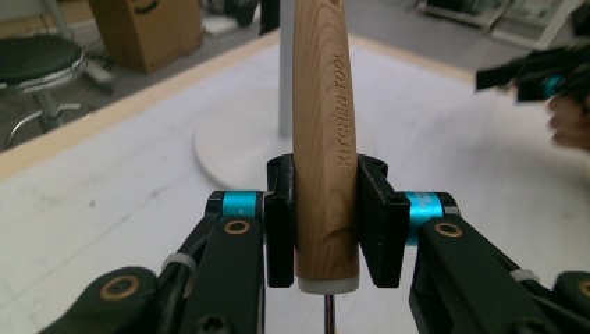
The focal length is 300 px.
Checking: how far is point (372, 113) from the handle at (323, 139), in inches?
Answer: About 14.5 in apart.
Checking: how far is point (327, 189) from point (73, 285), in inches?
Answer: About 9.6 in apart.
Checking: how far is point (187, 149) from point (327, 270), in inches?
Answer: About 11.8 in apart.
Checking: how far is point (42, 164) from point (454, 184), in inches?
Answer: About 17.5 in apart.
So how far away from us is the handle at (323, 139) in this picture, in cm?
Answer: Maybe 8.3 cm.
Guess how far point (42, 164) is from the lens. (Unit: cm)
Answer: Roughly 31.0 cm.
